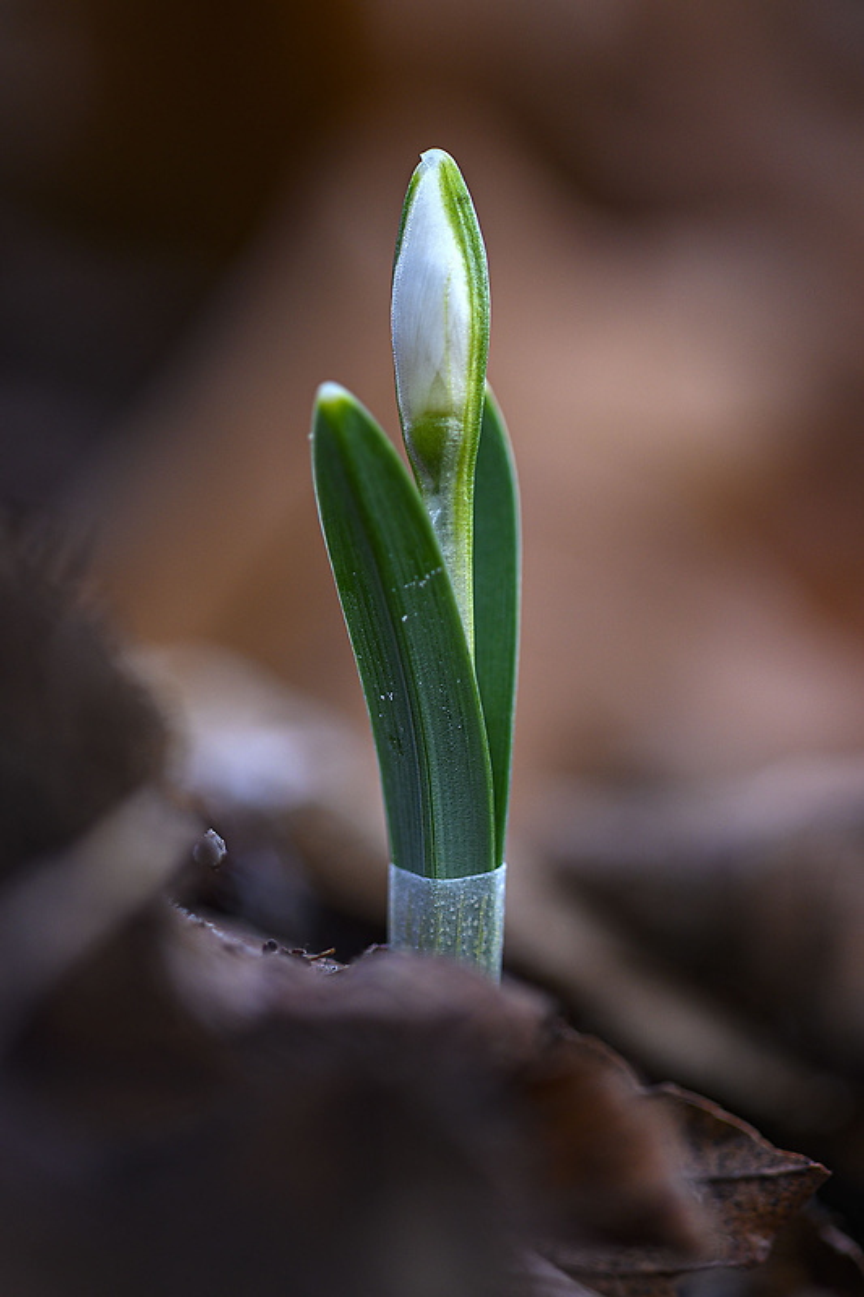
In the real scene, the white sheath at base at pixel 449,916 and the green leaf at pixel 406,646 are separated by 2.2 centimetres, point to point.
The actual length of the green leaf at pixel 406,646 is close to 3.7 centimetres.
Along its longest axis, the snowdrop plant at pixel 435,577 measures 6.0 centimetres.
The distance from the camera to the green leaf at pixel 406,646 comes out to 11.6 centimetres.
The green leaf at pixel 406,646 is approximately 0.8 centimetres in width.
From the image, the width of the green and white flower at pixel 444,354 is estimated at 0.7 centimetres.
